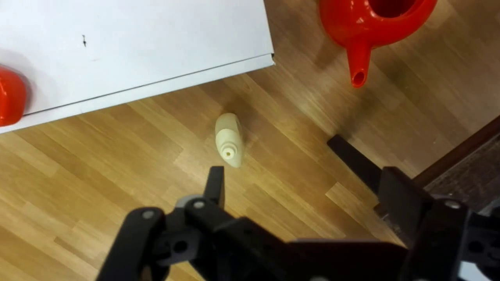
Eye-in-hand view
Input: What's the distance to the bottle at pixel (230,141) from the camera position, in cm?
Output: 30.5 cm
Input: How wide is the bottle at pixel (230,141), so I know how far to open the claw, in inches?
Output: 1.2 in
